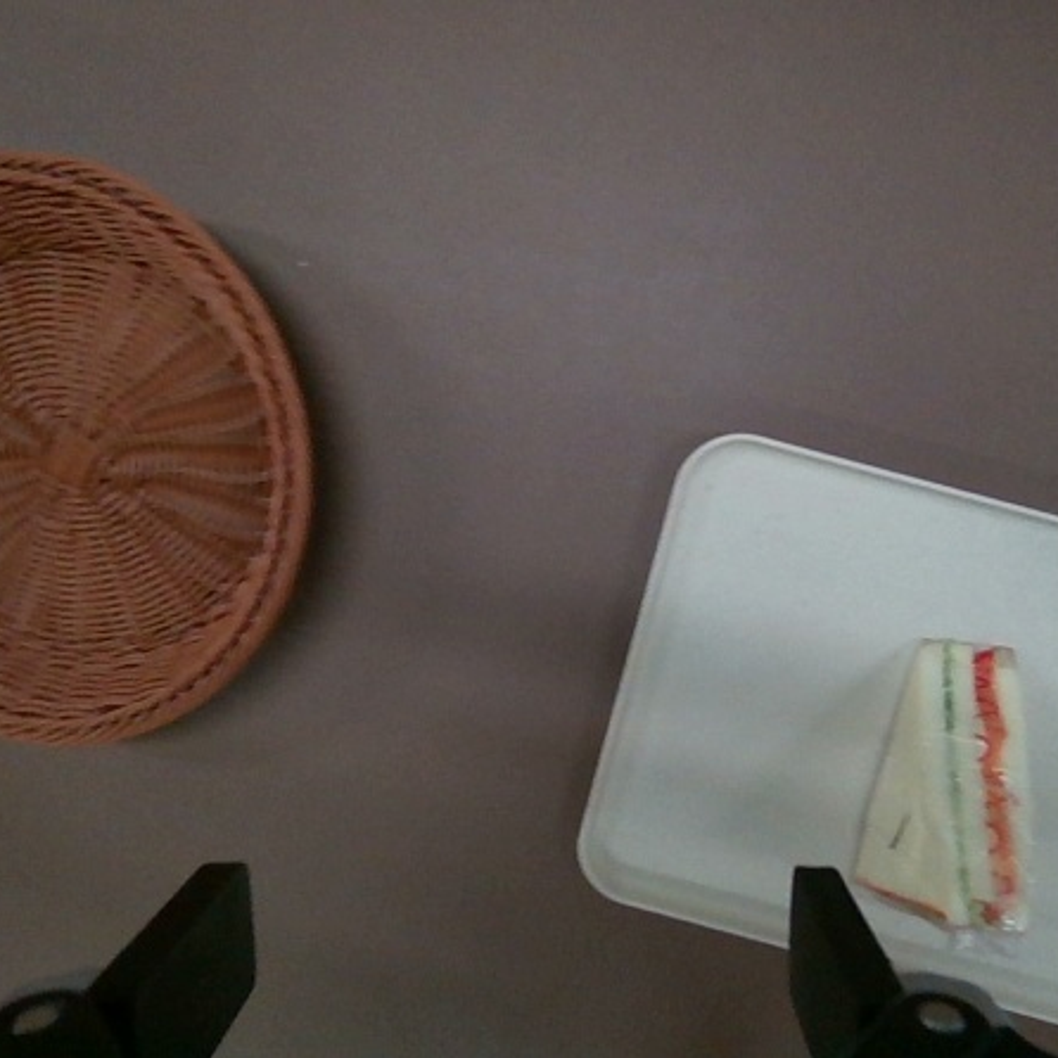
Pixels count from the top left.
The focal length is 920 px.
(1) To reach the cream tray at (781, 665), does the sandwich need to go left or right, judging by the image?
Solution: Left.
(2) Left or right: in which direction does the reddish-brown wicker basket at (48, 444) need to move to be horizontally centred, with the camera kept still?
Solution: Right.
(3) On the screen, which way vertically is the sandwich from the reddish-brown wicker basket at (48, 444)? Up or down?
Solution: Down.
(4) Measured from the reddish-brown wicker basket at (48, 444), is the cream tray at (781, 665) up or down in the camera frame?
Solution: Down.
